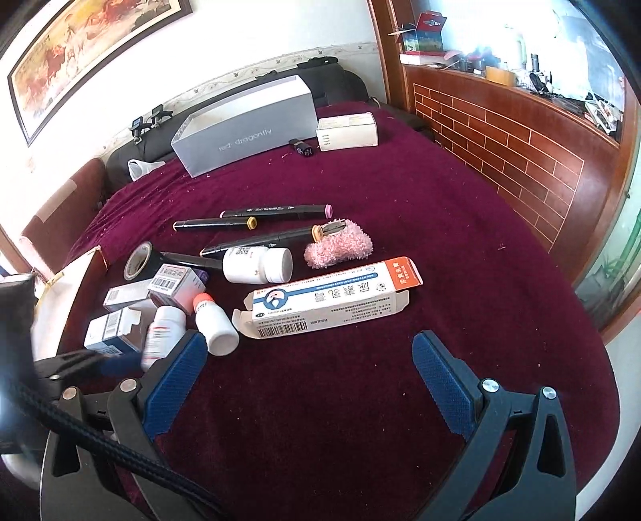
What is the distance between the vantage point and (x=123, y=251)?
0.351m

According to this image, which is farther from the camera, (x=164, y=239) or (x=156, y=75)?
(x=156, y=75)

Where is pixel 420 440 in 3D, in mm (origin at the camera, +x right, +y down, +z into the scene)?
(68, 107, 110)

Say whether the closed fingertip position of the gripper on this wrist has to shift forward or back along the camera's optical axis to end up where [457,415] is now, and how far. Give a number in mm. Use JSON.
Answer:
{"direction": "back", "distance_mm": 69}

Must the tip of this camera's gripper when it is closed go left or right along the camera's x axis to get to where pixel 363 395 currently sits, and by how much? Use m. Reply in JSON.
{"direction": "right", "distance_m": 0.035}

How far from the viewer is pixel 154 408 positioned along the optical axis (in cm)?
5.8

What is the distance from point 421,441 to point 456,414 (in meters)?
0.076

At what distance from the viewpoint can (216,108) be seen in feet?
1.640

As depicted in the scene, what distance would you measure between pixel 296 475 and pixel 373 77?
1.971 meters

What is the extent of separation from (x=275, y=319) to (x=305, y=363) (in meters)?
0.038

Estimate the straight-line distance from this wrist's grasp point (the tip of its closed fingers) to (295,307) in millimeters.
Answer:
48

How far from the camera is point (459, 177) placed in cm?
26.6

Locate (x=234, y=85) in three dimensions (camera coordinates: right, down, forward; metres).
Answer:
(-0.486, -1.185, 1.278)

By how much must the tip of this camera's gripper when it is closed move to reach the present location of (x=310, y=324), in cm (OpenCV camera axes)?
(0.1, 0.8, 4.8)

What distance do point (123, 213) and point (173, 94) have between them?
1.350 meters

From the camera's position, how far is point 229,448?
129 millimetres

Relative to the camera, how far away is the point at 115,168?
1238mm

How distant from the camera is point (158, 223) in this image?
1.221 feet

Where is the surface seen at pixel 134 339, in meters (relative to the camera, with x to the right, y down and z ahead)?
(-0.170, 0.075, 0.192)

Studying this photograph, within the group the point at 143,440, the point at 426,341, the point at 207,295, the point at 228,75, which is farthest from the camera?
the point at 228,75

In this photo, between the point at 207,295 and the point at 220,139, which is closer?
the point at 207,295

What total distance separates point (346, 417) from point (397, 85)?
5.571ft

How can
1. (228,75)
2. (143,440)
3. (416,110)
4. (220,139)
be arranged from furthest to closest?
(228,75), (416,110), (220,139), (143,440)

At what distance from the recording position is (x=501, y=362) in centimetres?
12.3

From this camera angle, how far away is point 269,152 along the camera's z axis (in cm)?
44.7

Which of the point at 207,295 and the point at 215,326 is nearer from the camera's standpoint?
the point at 215,326

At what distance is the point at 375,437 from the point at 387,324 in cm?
8.1
